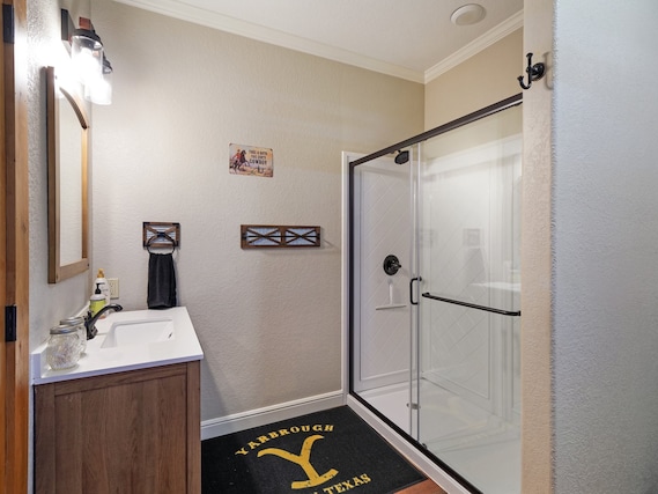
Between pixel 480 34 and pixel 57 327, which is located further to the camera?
pixel 480 34

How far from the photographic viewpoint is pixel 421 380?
225 centimetres

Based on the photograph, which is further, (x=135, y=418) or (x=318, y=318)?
(x=318, y=318)

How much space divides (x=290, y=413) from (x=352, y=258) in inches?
48.7

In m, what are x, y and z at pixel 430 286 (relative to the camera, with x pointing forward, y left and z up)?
(2.31, -0.73, -0.28)

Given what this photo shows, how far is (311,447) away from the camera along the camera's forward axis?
1.98m

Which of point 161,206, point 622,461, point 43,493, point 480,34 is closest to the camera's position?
point 43,493

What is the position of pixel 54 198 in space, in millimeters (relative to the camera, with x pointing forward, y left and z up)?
(1178, 1047, 185)

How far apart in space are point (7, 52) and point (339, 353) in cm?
235

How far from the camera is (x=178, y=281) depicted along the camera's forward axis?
199cm

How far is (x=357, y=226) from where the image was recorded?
8.37 feet

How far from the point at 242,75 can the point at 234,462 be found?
2450 mm

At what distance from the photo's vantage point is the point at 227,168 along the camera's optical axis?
210 centimetres

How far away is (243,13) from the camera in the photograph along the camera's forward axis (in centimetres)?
204

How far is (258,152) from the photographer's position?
219cm

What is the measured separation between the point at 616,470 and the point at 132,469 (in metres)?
1.73

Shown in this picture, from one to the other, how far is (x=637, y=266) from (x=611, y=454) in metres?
0.68

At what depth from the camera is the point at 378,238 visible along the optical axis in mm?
2620

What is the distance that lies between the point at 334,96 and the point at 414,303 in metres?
1.69

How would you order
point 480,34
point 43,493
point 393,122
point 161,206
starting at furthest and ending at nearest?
1. point 393,122
2. point 480,34
3. point 161,206
4. point 43,493

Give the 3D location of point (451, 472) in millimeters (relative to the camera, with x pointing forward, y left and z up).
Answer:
(1691, -645, -1191)

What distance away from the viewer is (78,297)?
5.07 ft

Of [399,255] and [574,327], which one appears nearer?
[574,327]
